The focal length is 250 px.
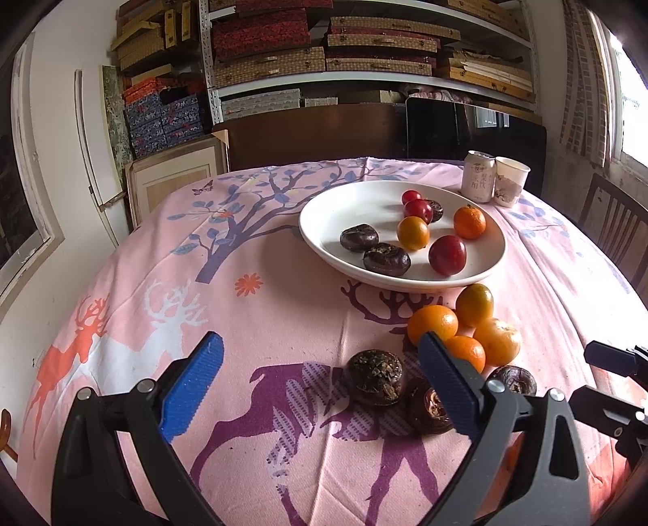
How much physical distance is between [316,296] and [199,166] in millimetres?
1136

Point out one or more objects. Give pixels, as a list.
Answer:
- dark water chestnut (375, 377)

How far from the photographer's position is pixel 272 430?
138 mm

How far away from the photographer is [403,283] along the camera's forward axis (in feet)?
0.625

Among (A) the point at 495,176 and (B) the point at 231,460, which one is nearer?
(B) the point at 231,460

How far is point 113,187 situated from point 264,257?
136.6 cm

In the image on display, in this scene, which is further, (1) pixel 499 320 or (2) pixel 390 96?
(2) pixel 390 96

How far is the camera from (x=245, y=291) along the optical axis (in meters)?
0.249

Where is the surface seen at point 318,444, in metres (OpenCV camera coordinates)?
(-0.001, 0.113, 0.129)

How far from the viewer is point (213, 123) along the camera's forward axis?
1.023 meters

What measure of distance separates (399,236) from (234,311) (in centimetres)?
18.9

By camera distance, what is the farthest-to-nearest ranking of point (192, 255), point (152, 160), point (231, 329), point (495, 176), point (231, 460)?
point (152, 160)
point (495, 176)
point (192, 255)
point (231, 329)
point (231, 460)

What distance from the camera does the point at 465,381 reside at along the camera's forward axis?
6.9 cm

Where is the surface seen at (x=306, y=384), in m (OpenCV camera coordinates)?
(-0.010, 0.086, 0.166)

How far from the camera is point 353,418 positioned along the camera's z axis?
0.143 meters

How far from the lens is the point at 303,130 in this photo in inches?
41.46

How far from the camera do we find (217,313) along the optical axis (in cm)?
22.7

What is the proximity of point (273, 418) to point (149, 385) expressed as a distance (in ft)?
0.349
